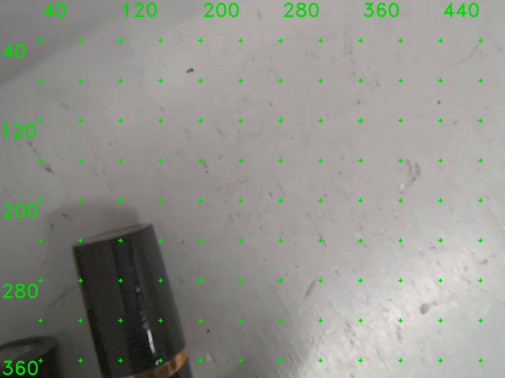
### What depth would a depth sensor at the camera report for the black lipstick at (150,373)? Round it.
0.10 metres

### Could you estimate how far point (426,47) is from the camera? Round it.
0.13 metres

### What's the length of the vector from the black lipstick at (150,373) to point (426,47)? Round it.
0.11 metres

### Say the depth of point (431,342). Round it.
0.13 metres

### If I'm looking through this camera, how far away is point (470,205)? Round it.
0.13 metres

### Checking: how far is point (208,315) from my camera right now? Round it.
0.12 metres

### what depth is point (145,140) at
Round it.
0.12 metres

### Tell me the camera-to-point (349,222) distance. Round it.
0.13 metres

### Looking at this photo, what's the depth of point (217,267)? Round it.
0.12 metres

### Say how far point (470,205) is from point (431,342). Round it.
0.04 metres

